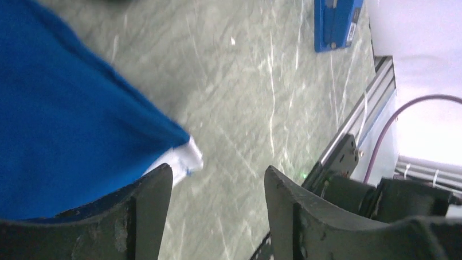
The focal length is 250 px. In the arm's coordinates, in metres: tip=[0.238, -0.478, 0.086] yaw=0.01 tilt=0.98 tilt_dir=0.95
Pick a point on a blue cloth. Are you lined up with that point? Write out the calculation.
Blue cloth: at (78, 134)
Going straight down, the gripper lands at: (175, 154)
Error right in the image ≈ -0.063 m
Error up in the image ≈ 0.021 m
Image right, in the arm's axes = (cos(yaw), sin(yaw)) = (cos(0.01), sin(0.01)) = (1.000, 0.010)
Image up, in the arm's axes = (-sin(yaw), cos(yaw)) = (-0.010, 1.000)
Move = error right * image right + error up * image up = -0.063 * (1.000, 0.010) + 0.021 * (-0.010, 1.000) = (-0.063, 0.020) m
Target = tip + move = (0.238, -0.478) + (-0.063, 0.020) = (0.175, -0.458) m
Distance to move = sqrt((-0.063)^2 + 0.020^2) = 0.066 m
Lined up (within 0.02 m)? 0.066 >= 0.02, so no
